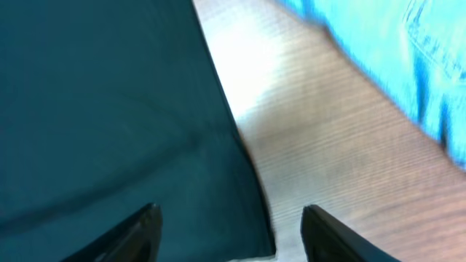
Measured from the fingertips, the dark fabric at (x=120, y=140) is 17.5 centimetres away.
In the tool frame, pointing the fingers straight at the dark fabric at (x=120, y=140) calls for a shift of 10.9 centimetres to the left and 3.4 centimetres down.
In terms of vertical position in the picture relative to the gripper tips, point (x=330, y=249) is further down.
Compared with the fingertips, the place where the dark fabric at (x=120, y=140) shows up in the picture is higher.
